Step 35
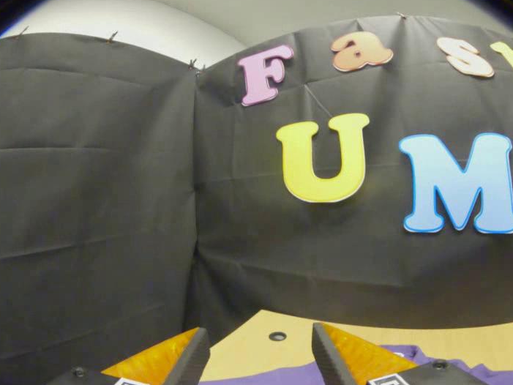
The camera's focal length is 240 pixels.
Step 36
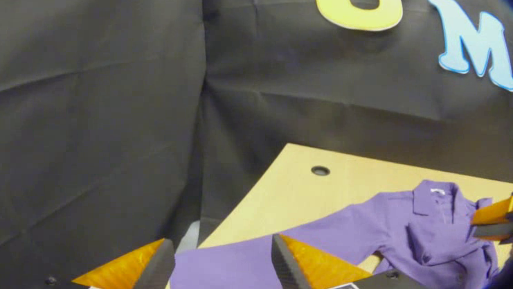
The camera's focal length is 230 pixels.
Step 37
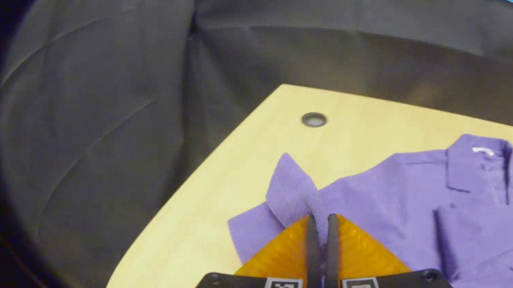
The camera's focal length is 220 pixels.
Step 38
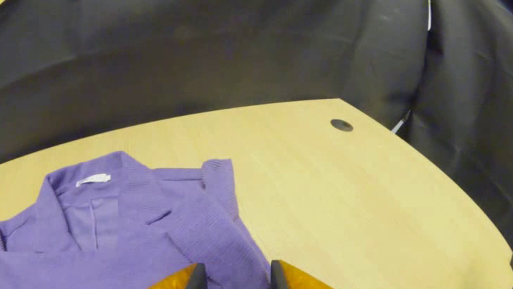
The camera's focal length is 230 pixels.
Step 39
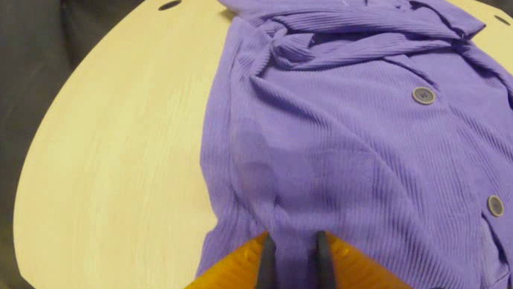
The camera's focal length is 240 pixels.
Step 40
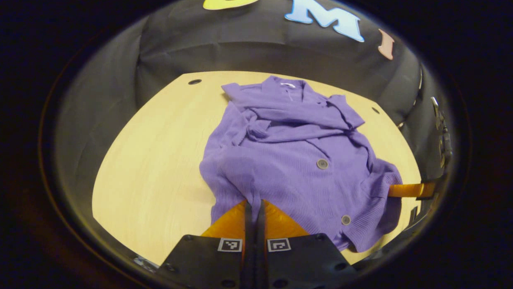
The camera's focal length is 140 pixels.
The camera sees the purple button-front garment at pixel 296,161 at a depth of 21.3 centimetres.
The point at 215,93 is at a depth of 38.2 centimetres.
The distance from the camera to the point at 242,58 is 50.5 centimetres.
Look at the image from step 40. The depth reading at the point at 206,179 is 17.3 centimetres.
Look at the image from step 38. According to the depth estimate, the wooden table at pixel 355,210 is 28.8 centimetres from the camera.
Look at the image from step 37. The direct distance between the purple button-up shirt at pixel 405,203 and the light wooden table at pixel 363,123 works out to 21.5 centimetres.
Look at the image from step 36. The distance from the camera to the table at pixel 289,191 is 51.7 centimetres.
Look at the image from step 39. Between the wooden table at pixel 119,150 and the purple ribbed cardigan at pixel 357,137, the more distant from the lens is the wooden table.
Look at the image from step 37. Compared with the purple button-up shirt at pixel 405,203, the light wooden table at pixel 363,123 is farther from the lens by 16.0 centimetres.
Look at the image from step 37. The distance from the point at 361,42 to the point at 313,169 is 37.7 centimetres.
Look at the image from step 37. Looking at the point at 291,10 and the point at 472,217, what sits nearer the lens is the point at 472,217.
